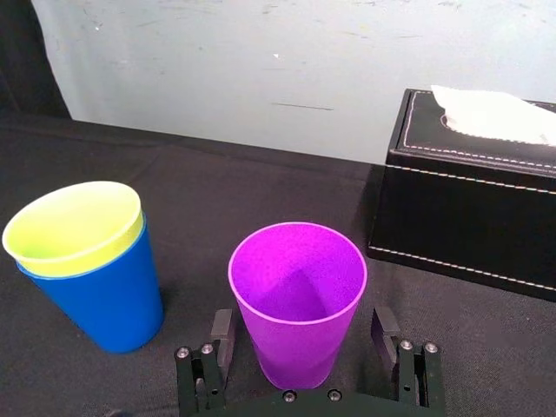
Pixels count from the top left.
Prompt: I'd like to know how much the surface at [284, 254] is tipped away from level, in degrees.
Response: Approx. 85 degrees

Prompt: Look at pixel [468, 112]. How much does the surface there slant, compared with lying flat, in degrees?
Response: Approx. 45 degrees

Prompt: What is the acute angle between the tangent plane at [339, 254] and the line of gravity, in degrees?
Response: Approx. 8 degrees

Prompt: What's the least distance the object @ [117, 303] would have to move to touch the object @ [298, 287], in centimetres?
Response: Approx. 5.0 centimeters

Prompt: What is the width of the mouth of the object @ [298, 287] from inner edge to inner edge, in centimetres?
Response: Approx. 6.0 centimeters

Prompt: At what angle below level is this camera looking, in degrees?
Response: Approx. 37 degrees

